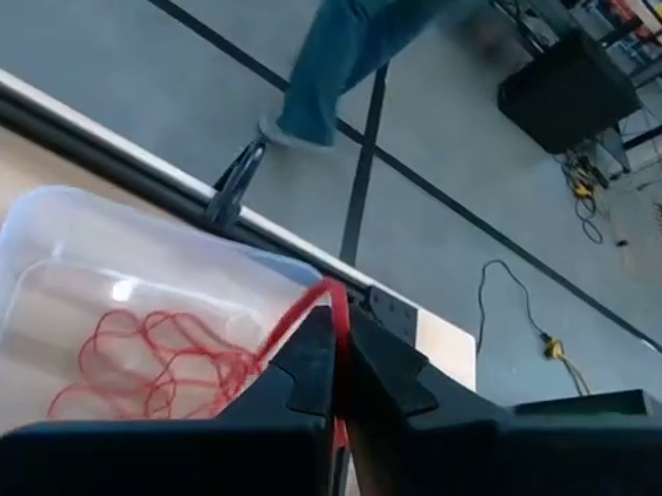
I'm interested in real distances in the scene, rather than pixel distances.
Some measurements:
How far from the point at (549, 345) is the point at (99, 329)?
~92.3 inches
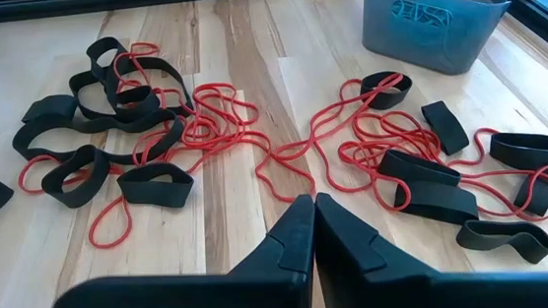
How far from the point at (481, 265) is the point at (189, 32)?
~15.6 inches
